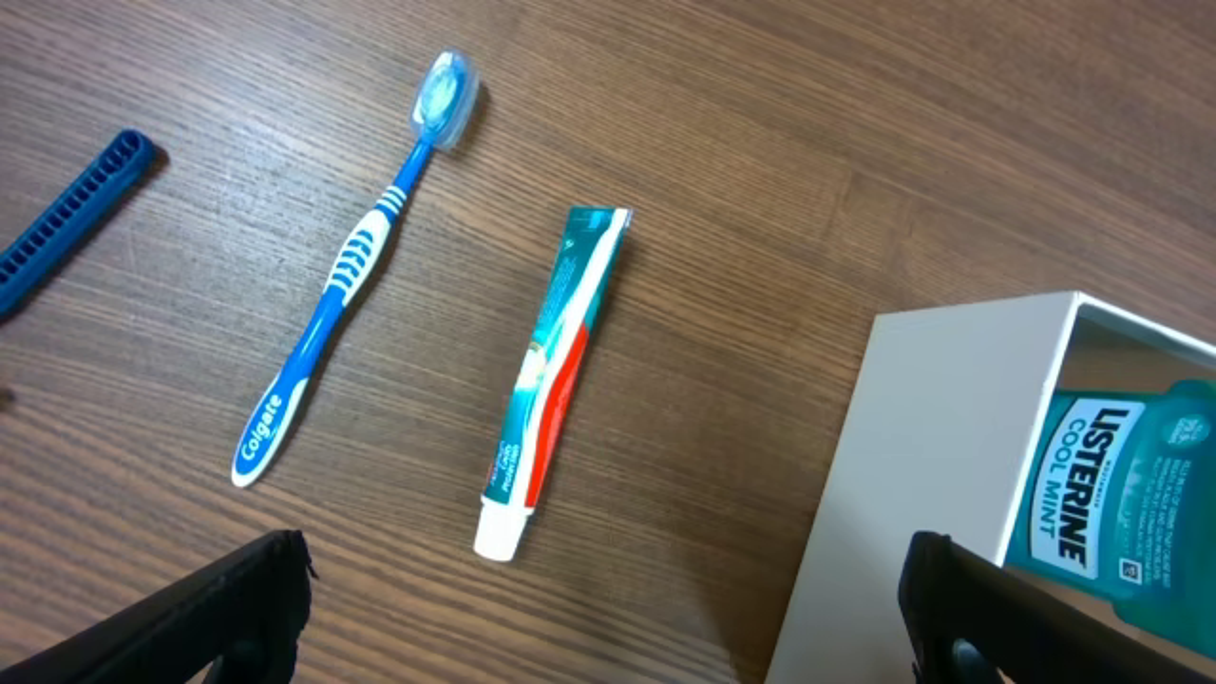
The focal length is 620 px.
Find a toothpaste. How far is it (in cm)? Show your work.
Pixel: (597, 225)
Endpoints: (487, 558), (602, 208)
Size in the image = √((602 − 487)² + (558 − 208)²) = 368 px
Actual size ≈ 14.3 cm
Depth = focal length × actual size ÷ size in the image = 620 × 14.3 ÷ 368 = 24.1 cm
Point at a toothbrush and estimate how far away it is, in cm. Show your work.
Pixel: (441, 111)
Endpoints: (248, 485), (467, 57)
Size in the image = √((467 − 248)² + (485 − 57)²) = 481 px
Actual size ≈ 18.3 cm
Depth = focal length × actual size ÷ size in the image = 620 × 18.3 ÷ 481 = 23.6 cm
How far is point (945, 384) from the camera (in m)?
0.22
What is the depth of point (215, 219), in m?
0.24
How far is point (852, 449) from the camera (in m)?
0.26
